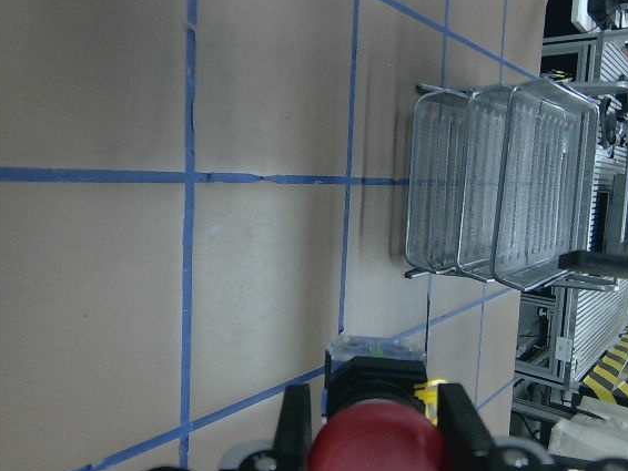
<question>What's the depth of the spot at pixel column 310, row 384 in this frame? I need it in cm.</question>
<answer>63.3cm</answer>
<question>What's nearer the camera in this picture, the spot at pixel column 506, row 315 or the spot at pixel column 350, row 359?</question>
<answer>The spot at pixel column 350, row 359</answer>
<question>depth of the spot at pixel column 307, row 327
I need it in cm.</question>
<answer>61.8cm</answer>
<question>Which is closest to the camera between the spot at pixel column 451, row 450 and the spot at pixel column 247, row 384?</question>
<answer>The spot at pixel column 451, row 450</answer>
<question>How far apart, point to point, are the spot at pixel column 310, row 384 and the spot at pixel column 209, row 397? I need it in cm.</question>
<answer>15.6cm</answer>
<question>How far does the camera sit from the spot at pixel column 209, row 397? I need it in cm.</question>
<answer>51.4cm</answer>
